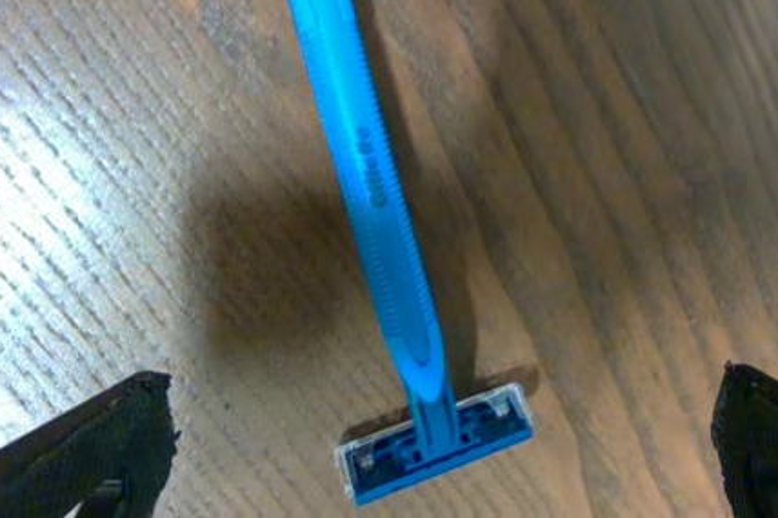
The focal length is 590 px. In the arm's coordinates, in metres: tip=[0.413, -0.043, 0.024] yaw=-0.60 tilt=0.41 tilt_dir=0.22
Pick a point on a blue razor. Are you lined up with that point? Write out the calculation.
Blue razor: pixel (377, 209)
Where the gripper would land: (398, 355)
Offset right in the picture ≈ -0.003 m
Offset up in the picture ≈ 0.028 m
Picture right, in the arm's axes = (cos(yaw), sin(yaw)) = (cos(-0.60), sin(-0.60)) = (0.825, -0.565)
Picture up, in the arm's axes = (-sin(yaw), cos(yaw)) = (0.565, 0.825)
Move = offset right × picture right + offset up × picture up = -0.003 × (0.825, -0.565) + 0.028 × (0.565, 0.825) = (0.013, 0.025) m
Target = tip + move = (0.413, -0.043) + (0.013, 0.025) = (0.426, -0.018) m
Length of the move = √(0.013² + 0.025²) = 0.028 m
Lined up (within 0.02 m)? 0.028 ≥ 0.02, so no
